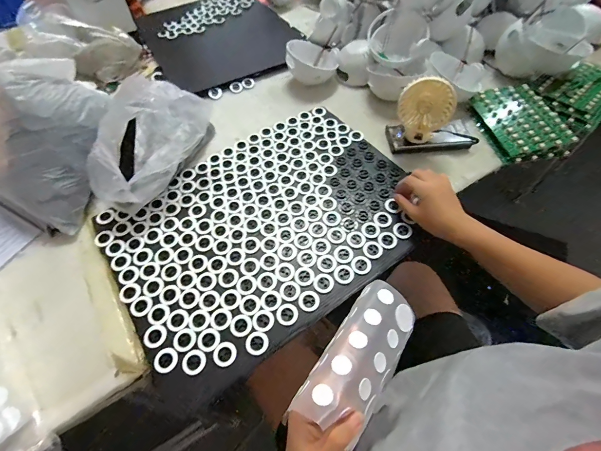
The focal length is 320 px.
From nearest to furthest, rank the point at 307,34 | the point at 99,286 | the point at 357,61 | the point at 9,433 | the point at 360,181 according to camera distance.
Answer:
the point at 9,433 < the point at 99,286 < the point at 360,181 < the point at 357,61 < the point at 307,34

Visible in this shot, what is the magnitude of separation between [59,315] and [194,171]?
0.975 feet

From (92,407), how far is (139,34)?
0.86 m

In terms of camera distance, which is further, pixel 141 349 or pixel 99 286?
pixel 99 286

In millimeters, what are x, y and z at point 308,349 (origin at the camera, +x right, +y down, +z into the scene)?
(10, 158, 409)

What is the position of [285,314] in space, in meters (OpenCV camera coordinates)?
(-0.020, 0.119, 0.428)

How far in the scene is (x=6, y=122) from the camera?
46.1cm

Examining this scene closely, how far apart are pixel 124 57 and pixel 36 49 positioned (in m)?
0.17

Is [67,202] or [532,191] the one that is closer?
[67,202]

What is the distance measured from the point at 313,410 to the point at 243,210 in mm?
335

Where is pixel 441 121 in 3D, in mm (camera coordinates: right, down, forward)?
(244, -181, 558)

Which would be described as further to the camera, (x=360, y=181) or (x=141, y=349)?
(x=360, y=181)

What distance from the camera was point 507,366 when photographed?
11.71 inches

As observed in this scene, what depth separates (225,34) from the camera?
874 mm

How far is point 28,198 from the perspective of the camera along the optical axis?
492 mm

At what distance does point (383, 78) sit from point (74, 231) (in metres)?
0.62

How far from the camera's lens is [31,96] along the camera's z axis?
467 millimetres

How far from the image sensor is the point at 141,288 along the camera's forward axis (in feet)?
1.49

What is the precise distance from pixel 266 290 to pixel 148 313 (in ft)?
0.53

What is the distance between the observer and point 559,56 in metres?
0.62

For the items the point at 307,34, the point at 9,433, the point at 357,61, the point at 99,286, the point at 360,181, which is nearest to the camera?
the point at 9,433

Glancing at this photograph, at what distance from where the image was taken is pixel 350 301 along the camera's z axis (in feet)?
1.44

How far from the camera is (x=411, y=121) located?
0.56 meters
